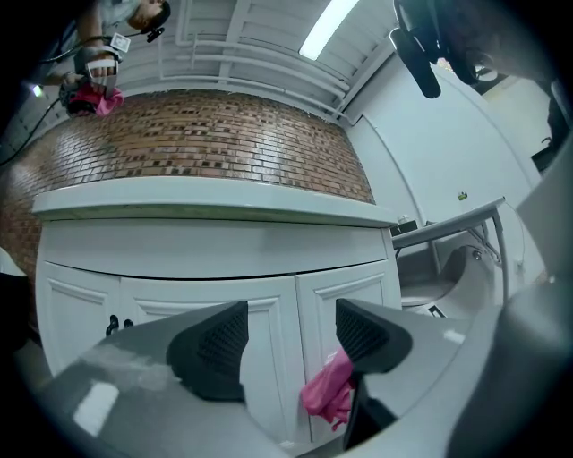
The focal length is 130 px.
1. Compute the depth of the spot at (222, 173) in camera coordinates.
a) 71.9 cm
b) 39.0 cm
a)
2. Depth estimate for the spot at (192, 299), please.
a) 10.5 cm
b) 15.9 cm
b)
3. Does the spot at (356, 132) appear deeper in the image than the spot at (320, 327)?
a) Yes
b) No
a)
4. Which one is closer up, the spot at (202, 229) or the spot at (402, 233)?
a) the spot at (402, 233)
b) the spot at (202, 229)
b)
